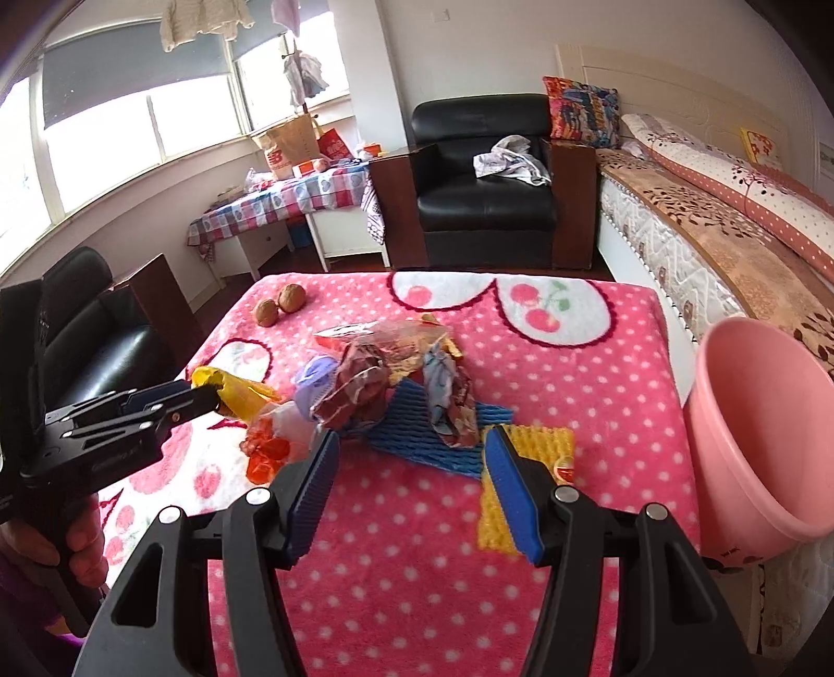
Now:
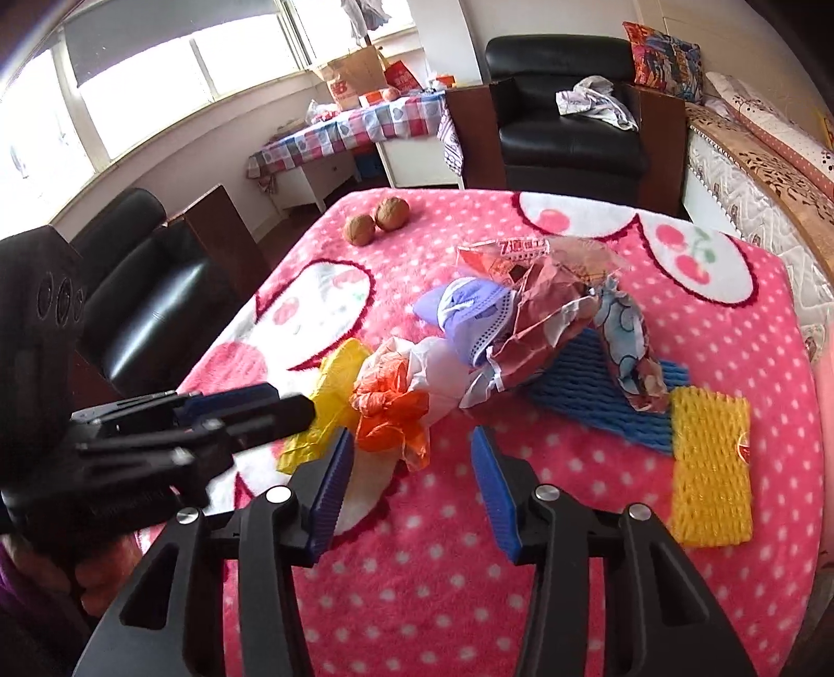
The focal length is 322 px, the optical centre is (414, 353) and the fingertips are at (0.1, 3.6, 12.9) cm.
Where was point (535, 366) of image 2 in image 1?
[345, 418]
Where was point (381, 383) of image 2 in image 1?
[258, 434]
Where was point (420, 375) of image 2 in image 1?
[279, 427]
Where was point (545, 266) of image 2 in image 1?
[351, 347]
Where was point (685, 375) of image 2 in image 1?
[508, 415]
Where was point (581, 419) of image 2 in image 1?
[407, 457]
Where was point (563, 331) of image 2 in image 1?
[359, 393]
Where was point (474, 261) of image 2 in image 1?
[325, 343]
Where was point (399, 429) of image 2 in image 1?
[271, 467]
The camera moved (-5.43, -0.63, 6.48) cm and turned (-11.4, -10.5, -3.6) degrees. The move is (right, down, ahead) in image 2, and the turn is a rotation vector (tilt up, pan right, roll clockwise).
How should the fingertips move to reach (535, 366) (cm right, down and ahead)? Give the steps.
Same point in image 1: (345, 418)
Lens distortion: small
Without the rotation = (345, 418) rotated by (11.4, 10.5, 3.6) degrees = (404, 350)
Parallax in x = 404 − 535 = -131 px
Pixels from centre = 404 − 414 = -10 px
Depth = (focal length × move right − pixels from centre × move ahead) ÷ parallax = (322 × (-5.43) − (-10) × 6.48) ÷ (-131) = (-1748.46 − (-64.8)) ÷ (-131) = -1683.66 ÷ (-131) = 12.9 cm
Right of the camera ≈ 5.1 cm
Down from the camera ≈ 0.5 cm
From the fingertips = (right, down, depth) − fingertips = (5.1, 0.5, 12.9) − (0.1, 3.6, 12.9) = (5.0, -3.1, 0.0) cm
Between the fingers? no
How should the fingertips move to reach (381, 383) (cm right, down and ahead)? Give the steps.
Same point in image 1: (258, 434)
Lens distortion: too large to triangulate
Depth by eye ≈ 15.4 cm
Right of the camera = (x − centre x) × depth ÷ focal length = (381 − 414) × 15.4 ÷ 322 = -1.6 cm
Down from the camera = (y − centre y) × depth ÷ focal length = (383 − 353) × 15.4 ÷ 322 = 1.4 cm
From the fingertips = (right, down, depth) − fingertips = (-1.6, 1.4, 15.4) − (0.1, 3.6, 12.9) = (-1.7, -2.2, 2.5) cm
Between the fingers? no
